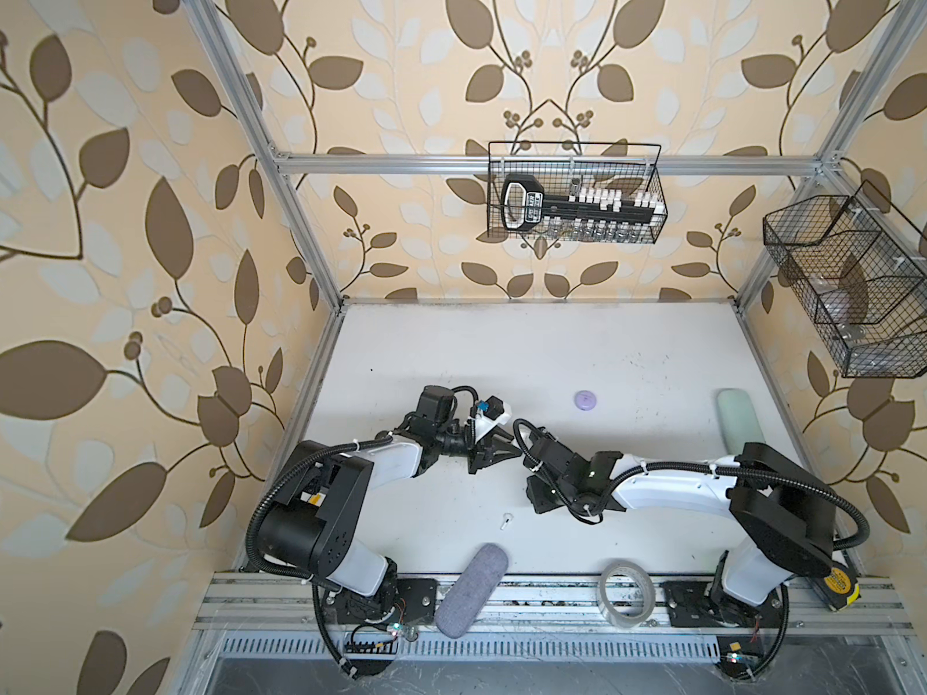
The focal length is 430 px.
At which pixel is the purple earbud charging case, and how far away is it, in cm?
(584, 400), 100.3 cm
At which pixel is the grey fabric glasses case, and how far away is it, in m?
(468, 595), 0.729 m
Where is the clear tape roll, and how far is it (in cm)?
(626, 592), 76.6 cm
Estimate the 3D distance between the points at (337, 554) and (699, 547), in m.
0.689
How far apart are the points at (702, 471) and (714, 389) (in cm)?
58.2
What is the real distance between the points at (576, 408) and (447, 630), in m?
0.512
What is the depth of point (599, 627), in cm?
73.2
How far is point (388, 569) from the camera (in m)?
0.660
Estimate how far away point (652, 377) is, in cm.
106.1
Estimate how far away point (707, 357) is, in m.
1.104
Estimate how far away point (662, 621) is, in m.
0.741
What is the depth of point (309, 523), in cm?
45.6
